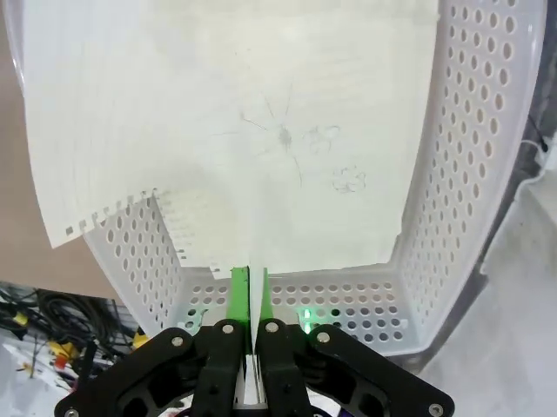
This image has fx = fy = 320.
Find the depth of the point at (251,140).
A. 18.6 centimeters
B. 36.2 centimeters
A
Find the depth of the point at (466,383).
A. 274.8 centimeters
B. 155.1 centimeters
B
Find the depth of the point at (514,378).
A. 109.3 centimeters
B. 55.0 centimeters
A
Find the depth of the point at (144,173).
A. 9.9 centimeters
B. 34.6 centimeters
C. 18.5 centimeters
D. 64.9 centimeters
C
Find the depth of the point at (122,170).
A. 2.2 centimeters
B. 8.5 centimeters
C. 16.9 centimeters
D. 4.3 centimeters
C
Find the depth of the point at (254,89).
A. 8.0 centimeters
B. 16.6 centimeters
B
